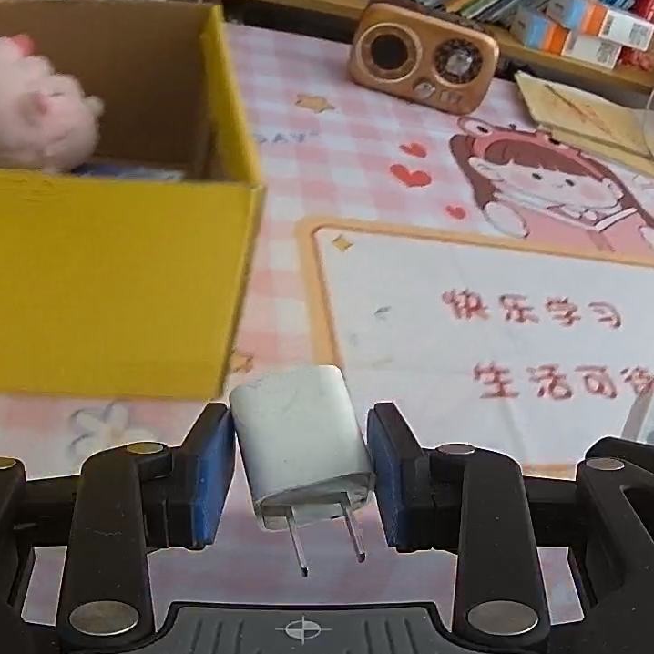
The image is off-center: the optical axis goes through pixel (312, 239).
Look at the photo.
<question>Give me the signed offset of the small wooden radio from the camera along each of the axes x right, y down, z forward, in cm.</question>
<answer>(9.6, -19.0, 62.2)</answer>
